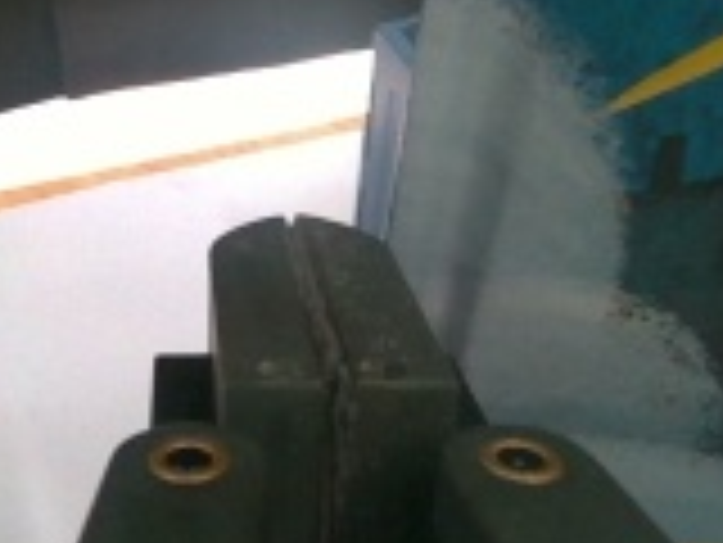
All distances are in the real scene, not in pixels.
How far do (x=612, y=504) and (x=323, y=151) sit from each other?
0.953 feet

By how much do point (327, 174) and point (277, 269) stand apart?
0.805 ft

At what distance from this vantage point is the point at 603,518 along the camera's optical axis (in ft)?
0.209

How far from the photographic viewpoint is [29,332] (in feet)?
0.902

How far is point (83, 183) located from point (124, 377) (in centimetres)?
9.1

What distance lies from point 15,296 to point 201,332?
0.192ft

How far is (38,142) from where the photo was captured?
42.99 inches

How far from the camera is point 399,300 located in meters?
0.091

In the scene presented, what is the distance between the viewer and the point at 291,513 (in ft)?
0.257

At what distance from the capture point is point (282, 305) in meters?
0.088

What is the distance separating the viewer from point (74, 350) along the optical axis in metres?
0.271

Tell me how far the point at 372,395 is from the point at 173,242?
0.794ft

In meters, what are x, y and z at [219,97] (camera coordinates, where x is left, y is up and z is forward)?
(0.175, 0.212, 1.183)

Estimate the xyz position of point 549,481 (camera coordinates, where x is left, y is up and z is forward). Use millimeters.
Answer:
(-12, -14, 67)

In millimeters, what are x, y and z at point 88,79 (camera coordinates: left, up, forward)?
(326, 229, 1132)

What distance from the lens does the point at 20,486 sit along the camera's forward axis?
0.777 feet

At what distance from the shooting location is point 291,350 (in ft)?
0.264
